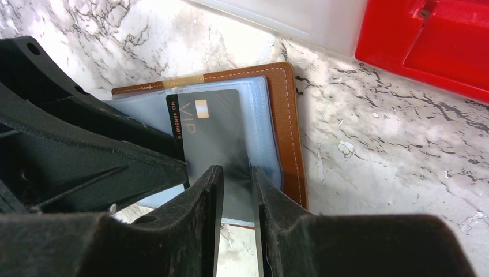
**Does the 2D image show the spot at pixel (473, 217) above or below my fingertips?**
Below.

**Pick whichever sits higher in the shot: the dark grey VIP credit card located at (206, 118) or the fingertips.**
The dark grey VIP credit card located at (206, 118).

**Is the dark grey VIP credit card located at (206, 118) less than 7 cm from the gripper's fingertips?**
Yes.

